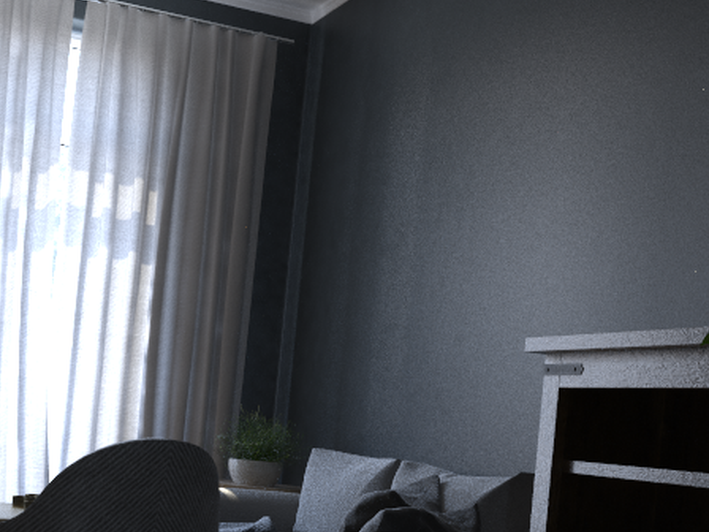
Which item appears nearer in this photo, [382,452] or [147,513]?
[147,513]

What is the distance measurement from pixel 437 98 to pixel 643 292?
1.86 meters

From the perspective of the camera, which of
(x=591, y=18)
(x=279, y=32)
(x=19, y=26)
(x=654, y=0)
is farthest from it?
(x=279, y=32)

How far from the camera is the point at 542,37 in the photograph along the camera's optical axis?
5.02m

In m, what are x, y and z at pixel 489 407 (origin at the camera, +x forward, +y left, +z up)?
(4.99, -0.48, -0.51)

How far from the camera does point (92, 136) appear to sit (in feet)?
22.2

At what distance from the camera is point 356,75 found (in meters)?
6.70

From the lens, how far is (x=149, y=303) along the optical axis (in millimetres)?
6799

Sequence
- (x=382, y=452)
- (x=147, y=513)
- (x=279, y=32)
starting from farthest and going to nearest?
(x=279, y=32), (x=382, y=452), (x=147, y=513)

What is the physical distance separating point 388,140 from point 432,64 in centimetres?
47

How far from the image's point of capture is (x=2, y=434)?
6409mm

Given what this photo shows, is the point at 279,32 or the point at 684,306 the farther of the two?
the point at 279,32

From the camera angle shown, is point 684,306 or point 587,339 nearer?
point 587,339

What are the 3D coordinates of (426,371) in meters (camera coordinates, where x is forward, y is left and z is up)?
(5.53, -0.28, -0.42)

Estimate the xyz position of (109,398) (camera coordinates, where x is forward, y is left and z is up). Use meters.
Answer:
(6.65, 1.14, -0.62)

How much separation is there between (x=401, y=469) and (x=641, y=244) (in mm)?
1221

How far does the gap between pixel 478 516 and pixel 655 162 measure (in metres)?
1.19

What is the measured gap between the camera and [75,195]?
22.0ft

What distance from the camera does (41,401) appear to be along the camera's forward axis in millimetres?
6539

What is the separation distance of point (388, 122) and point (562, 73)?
5.00 ft

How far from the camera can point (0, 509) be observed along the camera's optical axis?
4.20 metres

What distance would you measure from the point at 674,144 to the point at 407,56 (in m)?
2.21

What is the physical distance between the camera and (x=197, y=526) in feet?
10.9
